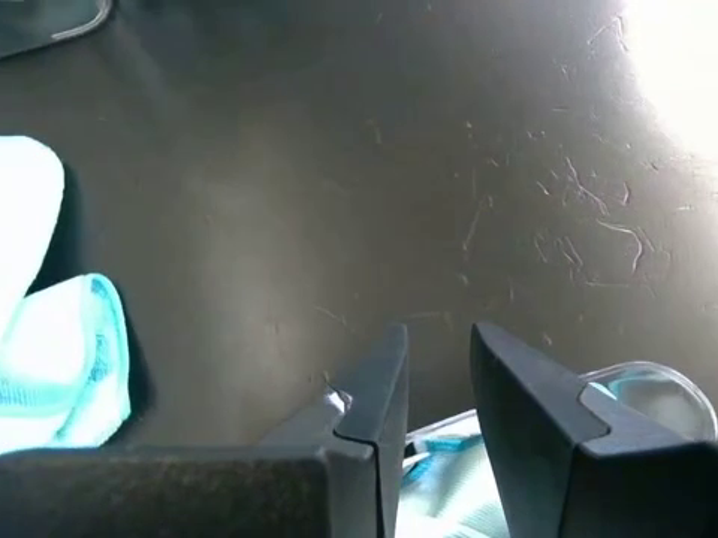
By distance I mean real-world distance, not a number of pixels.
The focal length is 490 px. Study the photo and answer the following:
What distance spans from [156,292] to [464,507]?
0.203 meters

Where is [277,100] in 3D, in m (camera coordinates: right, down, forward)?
(-0.052, -0.108, 0.320)

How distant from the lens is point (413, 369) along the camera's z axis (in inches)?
10.99

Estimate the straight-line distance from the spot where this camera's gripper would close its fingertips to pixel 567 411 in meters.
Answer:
0.044

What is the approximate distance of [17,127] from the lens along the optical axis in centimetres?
31.0

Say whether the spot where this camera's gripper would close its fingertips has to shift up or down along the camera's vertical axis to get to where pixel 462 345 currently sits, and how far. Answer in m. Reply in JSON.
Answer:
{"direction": "down", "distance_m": 0.027}

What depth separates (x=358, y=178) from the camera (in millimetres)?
308

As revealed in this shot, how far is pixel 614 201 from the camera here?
31.0 centimetres

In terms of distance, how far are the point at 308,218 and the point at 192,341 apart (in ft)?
0.315

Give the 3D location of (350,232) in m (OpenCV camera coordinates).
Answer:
(-0.004, -0.022, 0.299)

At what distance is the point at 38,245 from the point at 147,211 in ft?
0.186

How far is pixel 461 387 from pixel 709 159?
0.243 metres

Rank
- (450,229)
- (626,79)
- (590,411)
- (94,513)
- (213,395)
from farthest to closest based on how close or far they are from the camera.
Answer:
(626,79)
(450,229)
(213,395)
(590,411)
(94,513)

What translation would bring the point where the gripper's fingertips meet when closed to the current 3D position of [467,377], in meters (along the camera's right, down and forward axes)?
(0.042, 0.045, 0.171)

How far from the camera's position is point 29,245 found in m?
0.264

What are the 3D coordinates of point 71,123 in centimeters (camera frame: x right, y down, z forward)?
(-17.4, -8.9, 31.1)

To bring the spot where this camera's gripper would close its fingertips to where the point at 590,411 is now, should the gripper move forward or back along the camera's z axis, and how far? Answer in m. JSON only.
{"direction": "back", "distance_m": 0.043}

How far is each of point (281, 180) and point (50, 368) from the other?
156 millimetres

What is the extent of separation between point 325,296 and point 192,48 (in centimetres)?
18.8

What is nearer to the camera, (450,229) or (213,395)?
(213,395)

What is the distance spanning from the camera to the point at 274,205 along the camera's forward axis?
302 millimetres

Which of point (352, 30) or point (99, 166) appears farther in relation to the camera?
point (352, 30)

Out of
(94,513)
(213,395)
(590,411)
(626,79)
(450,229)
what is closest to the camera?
(94,513)

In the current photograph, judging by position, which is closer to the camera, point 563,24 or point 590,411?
point 590,411

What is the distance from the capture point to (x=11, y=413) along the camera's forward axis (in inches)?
9.22

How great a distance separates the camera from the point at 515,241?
0.301m

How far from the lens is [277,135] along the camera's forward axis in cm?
31.4
